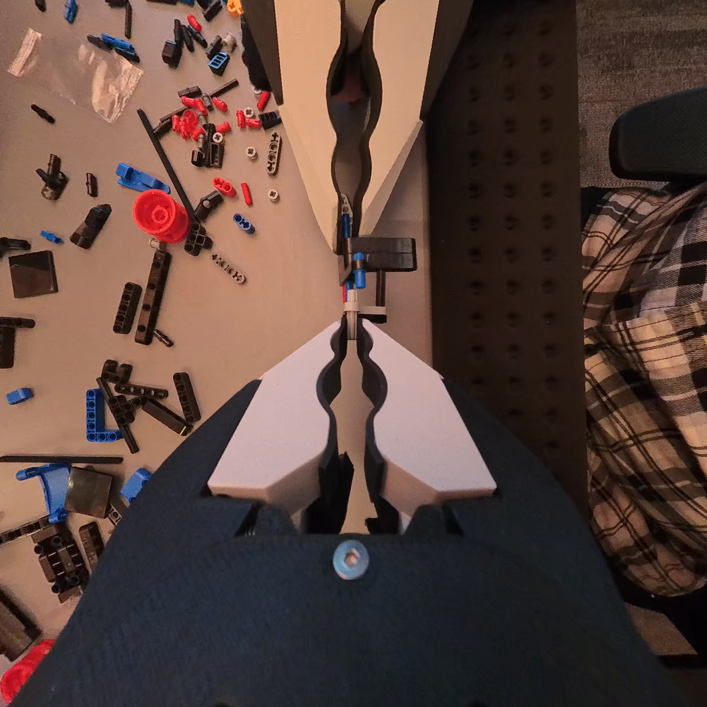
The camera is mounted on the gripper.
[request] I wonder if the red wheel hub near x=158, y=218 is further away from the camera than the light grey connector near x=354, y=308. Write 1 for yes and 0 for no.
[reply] 1
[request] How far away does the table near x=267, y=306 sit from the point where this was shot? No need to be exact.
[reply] 22 cm
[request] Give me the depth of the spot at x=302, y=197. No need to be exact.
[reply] 22 cm
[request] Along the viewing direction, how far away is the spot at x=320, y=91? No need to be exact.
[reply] 12 cm
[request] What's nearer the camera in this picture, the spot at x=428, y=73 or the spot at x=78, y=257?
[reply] the spot at x=428, y=73
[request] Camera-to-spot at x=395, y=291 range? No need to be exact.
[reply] 22 cm
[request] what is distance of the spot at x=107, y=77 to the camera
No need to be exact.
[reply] 22 cm
